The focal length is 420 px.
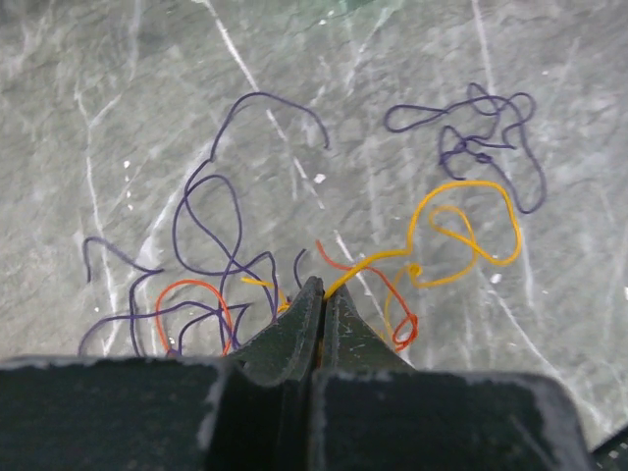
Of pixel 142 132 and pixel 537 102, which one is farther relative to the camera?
pixel 537 102

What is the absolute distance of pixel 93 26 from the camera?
1.000ft

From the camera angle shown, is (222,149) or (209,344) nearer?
(209,344)

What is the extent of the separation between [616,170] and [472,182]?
0.12 metres

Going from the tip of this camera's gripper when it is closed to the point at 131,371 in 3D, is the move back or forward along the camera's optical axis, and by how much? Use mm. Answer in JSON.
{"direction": "back", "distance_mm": 114}

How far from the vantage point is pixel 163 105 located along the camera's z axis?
0.978 feet

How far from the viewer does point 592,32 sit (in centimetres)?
33.1

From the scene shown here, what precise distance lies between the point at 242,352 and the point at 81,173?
0.828 ft

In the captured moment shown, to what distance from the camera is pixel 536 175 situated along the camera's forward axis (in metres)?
0.31

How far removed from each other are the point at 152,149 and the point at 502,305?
0.26 meters

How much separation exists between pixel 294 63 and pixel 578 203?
236mm

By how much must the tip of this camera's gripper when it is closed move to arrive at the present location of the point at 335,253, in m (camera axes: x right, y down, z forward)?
(0.009, -0.006, 0.137)

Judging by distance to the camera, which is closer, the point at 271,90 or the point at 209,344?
the point at 209,344

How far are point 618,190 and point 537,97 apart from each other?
0.10m

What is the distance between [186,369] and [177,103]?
29.5cm

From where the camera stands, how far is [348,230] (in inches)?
11.42

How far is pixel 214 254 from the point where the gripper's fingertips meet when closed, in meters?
0.15

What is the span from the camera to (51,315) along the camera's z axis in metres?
0.27

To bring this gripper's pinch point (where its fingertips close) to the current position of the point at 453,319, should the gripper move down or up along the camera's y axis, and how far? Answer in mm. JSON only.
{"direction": "down", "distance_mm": 39}

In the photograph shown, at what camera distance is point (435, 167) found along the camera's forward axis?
0.990 ft

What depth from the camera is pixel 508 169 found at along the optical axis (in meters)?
0.30

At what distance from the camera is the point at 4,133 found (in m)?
0.29

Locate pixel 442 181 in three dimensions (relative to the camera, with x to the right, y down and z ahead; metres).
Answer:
(0.093, -0.039, 0.300)

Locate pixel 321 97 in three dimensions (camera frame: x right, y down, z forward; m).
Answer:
(0.006, -0.099, 0.306)

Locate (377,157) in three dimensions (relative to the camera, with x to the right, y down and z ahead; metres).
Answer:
(0.046, -0.056, 0.300)
